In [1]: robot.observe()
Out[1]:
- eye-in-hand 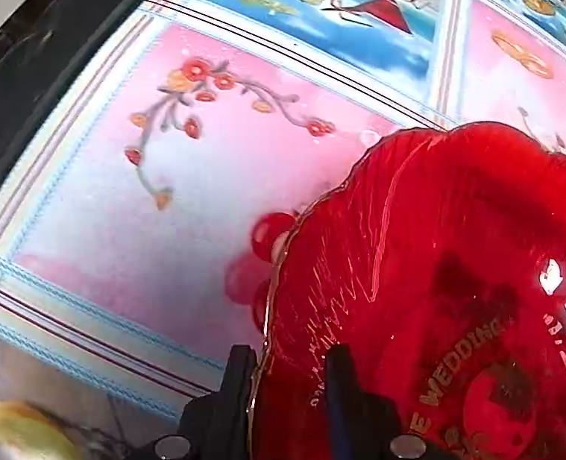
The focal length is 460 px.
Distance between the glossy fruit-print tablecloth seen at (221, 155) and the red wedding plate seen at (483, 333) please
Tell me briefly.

Around 125 mm.

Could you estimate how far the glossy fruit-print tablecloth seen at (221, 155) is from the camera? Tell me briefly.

Approximately 172 mm.

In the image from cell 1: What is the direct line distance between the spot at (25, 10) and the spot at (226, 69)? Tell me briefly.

I'd say 106 mm.

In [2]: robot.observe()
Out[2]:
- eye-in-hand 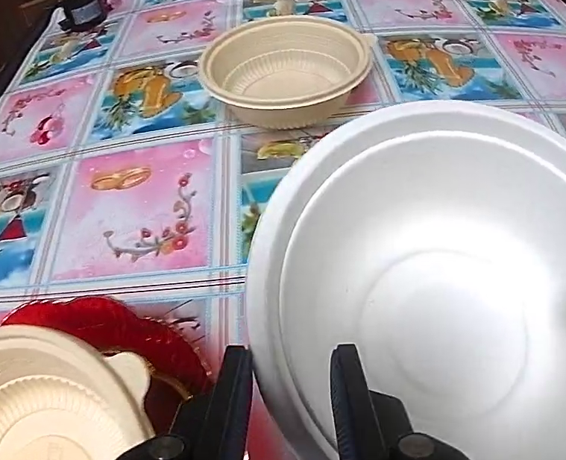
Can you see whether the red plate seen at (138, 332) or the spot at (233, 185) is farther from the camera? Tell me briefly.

The spot at (233, 185) is further away.

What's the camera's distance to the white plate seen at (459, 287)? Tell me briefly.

Looks like 175 mm.

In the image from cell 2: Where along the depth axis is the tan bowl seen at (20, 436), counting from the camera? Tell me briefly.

That's 177 mm.

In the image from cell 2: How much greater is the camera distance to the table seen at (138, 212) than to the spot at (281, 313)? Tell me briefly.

Roughly 203 mm farther from the camera.

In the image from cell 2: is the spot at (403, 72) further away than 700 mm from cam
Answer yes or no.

no

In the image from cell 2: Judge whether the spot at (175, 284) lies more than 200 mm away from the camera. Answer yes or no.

yes

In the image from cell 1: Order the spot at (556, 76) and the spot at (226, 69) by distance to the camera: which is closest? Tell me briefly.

Pretty sure it's the spot at (226, 69).

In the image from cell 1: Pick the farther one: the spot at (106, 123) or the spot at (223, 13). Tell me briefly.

The spot at (223, 13), by depth.

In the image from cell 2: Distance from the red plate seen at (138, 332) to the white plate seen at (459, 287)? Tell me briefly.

My estimate is 162 mm.

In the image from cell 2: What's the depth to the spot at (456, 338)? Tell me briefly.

Roughly 167 mm.

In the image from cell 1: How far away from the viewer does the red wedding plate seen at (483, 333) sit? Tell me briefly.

Estimated at 168 mm.

